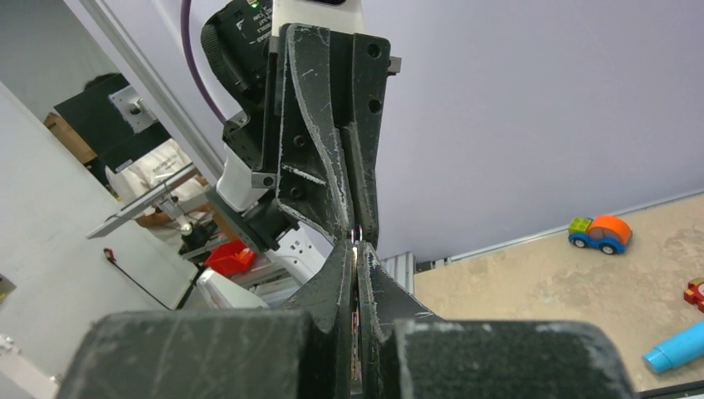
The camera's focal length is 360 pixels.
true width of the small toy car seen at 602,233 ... 2.4 in
